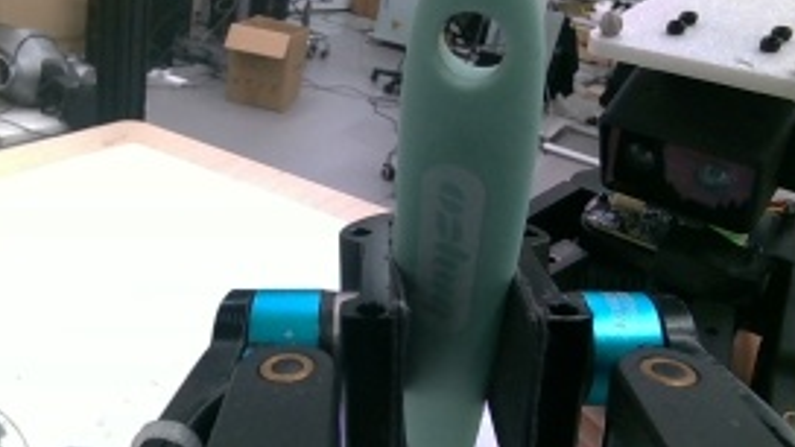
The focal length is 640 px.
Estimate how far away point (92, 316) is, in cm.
39.2
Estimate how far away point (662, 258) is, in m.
0.165
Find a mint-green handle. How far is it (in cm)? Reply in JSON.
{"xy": [469, 127], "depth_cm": 7.9}
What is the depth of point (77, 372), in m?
0.347
